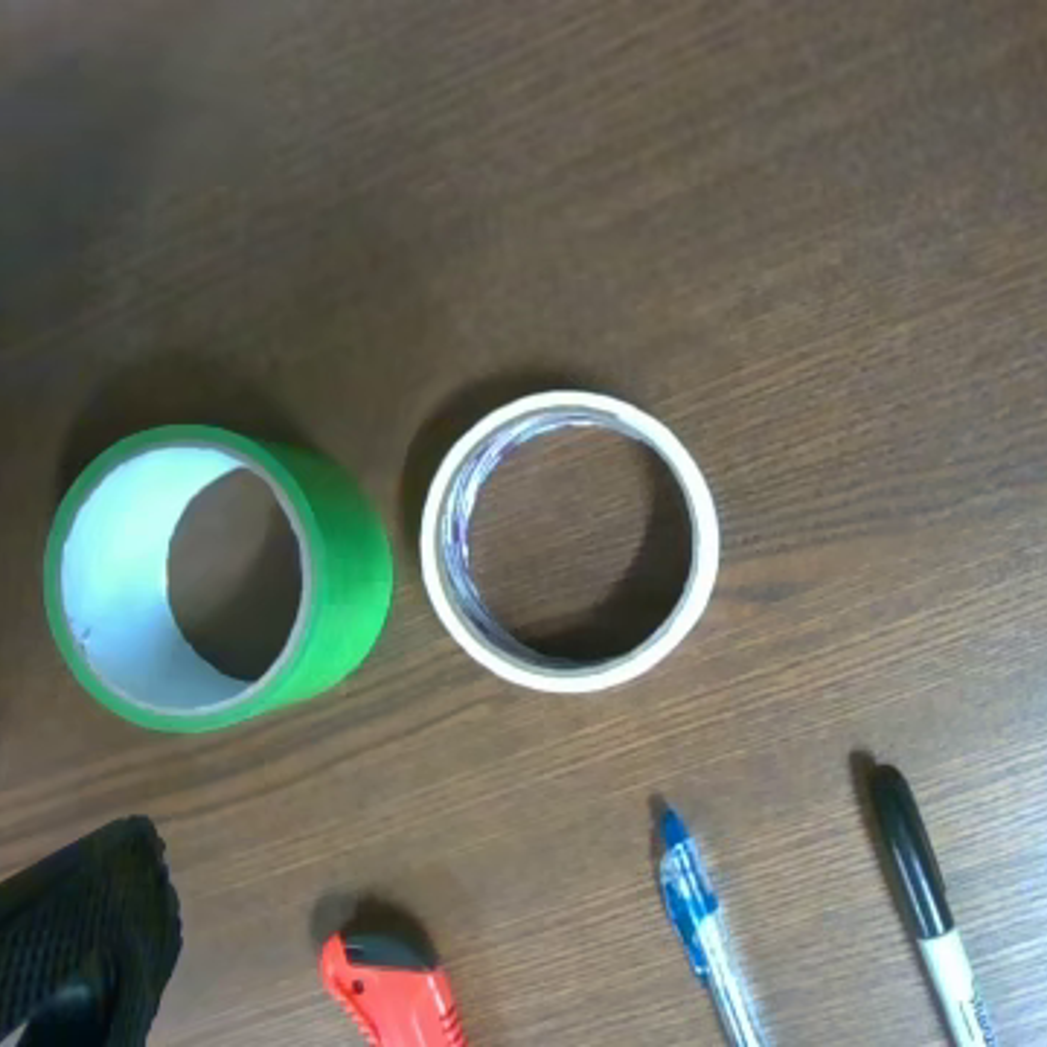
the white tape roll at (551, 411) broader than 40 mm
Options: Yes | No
Yes
